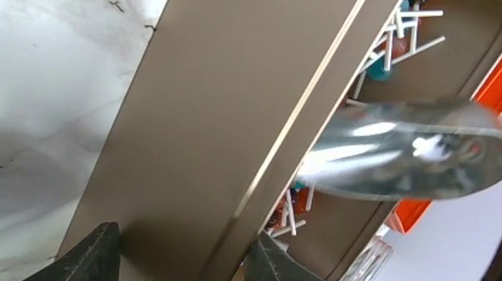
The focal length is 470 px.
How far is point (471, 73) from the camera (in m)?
0.25
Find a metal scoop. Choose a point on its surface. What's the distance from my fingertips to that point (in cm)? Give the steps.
Where the fingertips would meet: at (182, 230), depth ≈ 14.9 cm
Metal scoop: at (444, 148), depth ≈ 19.1 cm
Forward = object depth - fingertip depth = 19.1 - 14.9 = 4.2 cm
Right of the fingertips ≈ 10.5 cm
Down from the fingertips ≈ -2.8 cm
Distance = √(forward² + right² + down²) = √(4.2² + 10.5² + (-2.8)²) = 11.7 cm
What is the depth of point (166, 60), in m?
0.14
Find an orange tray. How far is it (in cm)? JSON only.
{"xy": [501, 99], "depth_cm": 43.7}
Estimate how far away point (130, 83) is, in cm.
14.7
